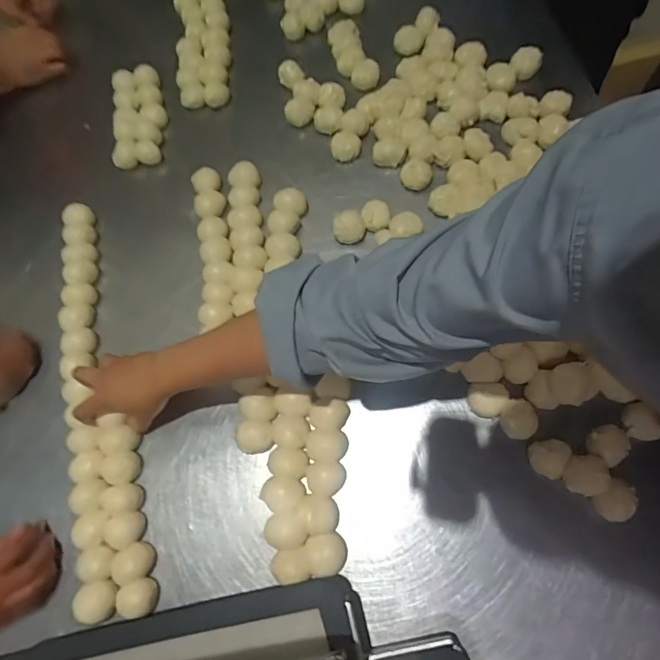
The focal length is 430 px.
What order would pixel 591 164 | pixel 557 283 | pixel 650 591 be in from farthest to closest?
pixel 650 591, pixel 557 283, pixel 591 164

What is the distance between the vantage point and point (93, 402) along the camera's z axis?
0.499m

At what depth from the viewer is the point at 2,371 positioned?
569 millimetres

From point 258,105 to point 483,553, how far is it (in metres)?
0.705

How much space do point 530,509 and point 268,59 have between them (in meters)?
0.750

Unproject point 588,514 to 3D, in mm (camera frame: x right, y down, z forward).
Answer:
(284, 203, 466)

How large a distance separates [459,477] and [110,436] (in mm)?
419

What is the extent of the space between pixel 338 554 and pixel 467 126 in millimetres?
579

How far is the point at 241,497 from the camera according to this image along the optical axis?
0.504 m

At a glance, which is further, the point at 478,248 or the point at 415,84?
the point at 415,84

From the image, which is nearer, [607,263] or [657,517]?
[607,263]

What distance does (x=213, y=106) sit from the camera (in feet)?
2.323

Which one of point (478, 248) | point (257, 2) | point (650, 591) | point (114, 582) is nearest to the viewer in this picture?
point (478, 248)

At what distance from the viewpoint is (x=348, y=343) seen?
348 mm

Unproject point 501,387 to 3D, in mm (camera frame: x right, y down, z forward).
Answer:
(195, 65, 484)

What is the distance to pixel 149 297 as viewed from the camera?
2.052ft

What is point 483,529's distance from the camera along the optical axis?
0.459m

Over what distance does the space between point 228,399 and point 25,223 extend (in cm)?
47.9

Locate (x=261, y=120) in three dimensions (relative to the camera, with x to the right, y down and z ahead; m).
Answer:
(-0.110, -0.333, 0.694)

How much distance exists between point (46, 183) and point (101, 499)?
58.9cm

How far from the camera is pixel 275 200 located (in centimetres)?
61.6

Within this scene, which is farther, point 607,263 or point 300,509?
point 300,509

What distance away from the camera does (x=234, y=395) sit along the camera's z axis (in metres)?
0.541
